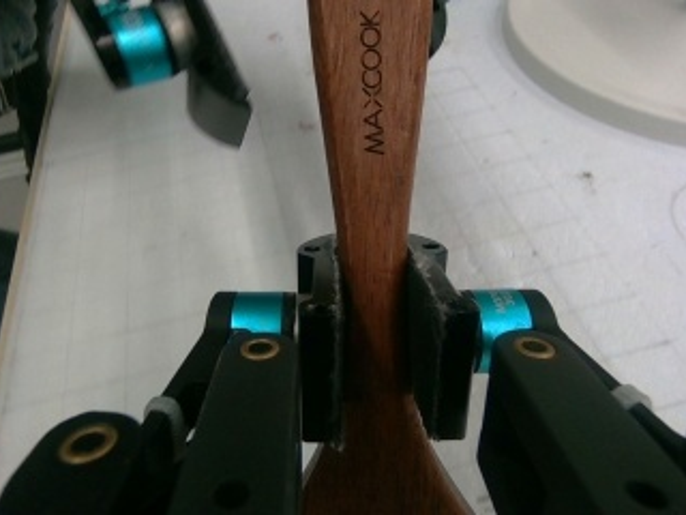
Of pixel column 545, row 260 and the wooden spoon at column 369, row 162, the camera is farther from pixel column 545, row 260.
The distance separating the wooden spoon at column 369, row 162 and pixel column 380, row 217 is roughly 1.0 cm.
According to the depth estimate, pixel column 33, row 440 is 15.9 cm from the camera.
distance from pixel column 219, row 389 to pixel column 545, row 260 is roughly 16.2 cm
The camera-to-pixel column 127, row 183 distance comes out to 23.3 cm.
